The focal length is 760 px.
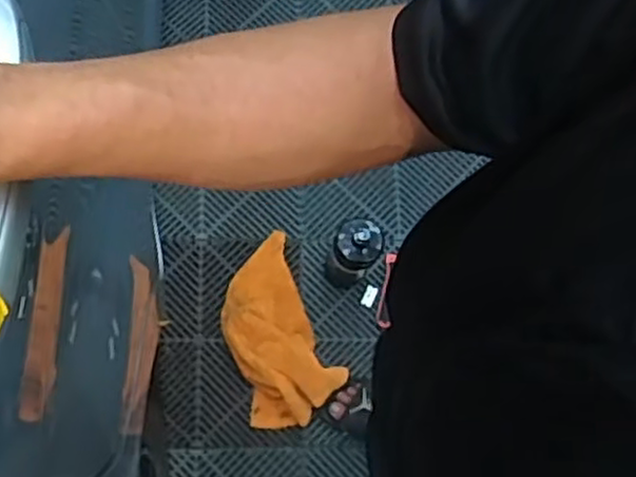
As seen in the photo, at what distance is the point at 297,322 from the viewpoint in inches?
56.25

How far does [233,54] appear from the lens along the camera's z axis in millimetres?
368

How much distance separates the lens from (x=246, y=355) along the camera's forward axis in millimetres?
1374

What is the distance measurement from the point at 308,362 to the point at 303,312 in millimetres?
100

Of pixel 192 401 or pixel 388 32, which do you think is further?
pixel 192 401

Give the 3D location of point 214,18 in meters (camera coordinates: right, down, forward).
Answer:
(-0.217, -0.460, 1.579)

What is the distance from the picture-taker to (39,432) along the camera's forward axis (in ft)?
4.328

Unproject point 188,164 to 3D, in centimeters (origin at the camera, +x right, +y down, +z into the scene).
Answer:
(-6.3, -3.6, 36.3)

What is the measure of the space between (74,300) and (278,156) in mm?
1080

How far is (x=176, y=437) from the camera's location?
4.455ft

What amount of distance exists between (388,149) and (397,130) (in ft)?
0.040

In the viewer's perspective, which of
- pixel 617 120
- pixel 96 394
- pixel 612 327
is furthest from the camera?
pixel 96 394

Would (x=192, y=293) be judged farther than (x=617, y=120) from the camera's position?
Yes

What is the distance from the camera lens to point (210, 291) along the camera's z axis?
1428 millimetres

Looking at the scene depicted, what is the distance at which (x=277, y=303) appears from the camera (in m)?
1.427

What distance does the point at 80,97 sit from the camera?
325 mm

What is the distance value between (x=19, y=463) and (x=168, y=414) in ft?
0.874

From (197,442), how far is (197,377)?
4.63 inches

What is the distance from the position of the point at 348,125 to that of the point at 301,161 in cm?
3.1

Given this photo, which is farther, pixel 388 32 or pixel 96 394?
pixel 96 394

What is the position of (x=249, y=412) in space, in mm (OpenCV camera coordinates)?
(-127, 321, 1400)

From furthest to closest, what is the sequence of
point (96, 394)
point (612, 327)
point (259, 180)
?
1. point (96, 394)
2. point (259, 180)
3. point (612, 327)

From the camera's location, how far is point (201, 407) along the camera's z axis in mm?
1388
